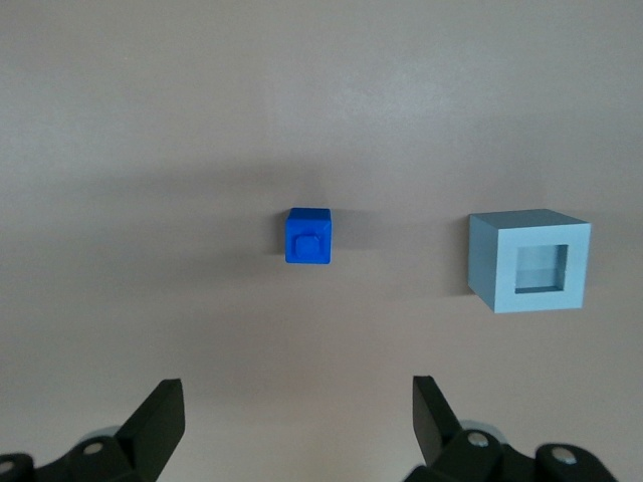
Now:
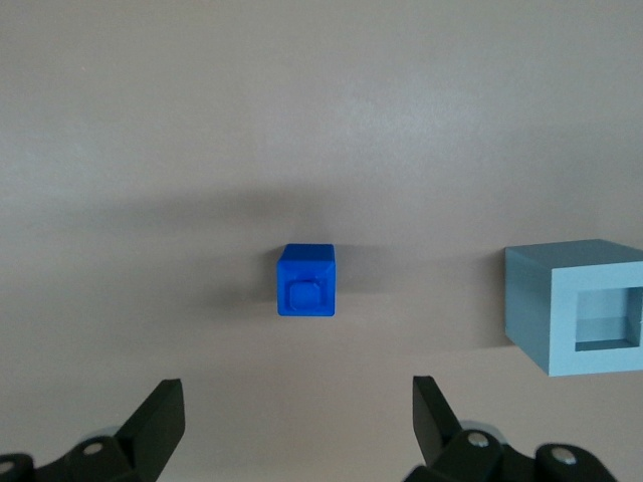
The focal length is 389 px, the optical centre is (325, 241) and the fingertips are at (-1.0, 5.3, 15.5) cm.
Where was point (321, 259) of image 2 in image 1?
[320, 218]
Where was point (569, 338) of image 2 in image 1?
[510, 284]
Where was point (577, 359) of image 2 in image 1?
[515, 300]
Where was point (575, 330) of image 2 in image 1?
[515, 278]
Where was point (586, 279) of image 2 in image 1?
[525, 238]
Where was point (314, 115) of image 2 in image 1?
[317, 102]
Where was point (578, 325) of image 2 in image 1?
[517, 274]
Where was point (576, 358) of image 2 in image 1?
[515, 299]
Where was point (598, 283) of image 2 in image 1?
[534, 241]
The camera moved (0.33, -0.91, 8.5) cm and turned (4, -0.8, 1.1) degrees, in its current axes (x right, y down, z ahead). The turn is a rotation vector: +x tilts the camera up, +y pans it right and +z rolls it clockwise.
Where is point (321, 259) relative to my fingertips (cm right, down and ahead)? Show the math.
Same point in image 1: (320, 218)
Lens distortion: small, but there's too little parallax to triangulate reliably
Depth by eye ≈ 31.3 cm
Right of the camera = (x − centre x) × depth / focal length = (321 − 325) × 31.3 / 389 = -0.3 cm
Down from the camera = (y − centre y) × depth / focal length = (259 − 241) × 31.3 / 389 = 1.4 cm
From the fingertips = (right, down, depth) − fingertips = (-0.3, 1.4, 31.3) − (-1.0, 5.3, 15.5) = (0.7, -3.9, 15.8) cm
If I closed now, would that point be between the fingertips? no
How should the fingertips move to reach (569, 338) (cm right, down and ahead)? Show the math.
Same point in image 1: (510, 284)
Lens distortion: small
Without the rotation = (510, 284) rotated by (-4, 0.8, -1.1) degrees = (520, 308)
Shift in x = 520 − 569 = -49 px
Pixels from centre = 520 − 325 = 195 px
Depth = (focal length × move right − pixels from centre × move ahead) / shift = (389 × 0.33 − 195 × 8.5) / (-49) = (128.37 − 1657.5) / (-49) = -1529.13 / (-49) = 31.2 cm
Right of the camera ≈ 19.8 cm
Down from the camera ≈ 7.9 cm
From the fingertips = (right, down, depth) − fingertips = (19.8, 7.9, 31.2) − (-1.0, 5.3, 15.5) = (20.8, 2.6, 15.7) cm
If I closed now, would that point be between the fingertips? no
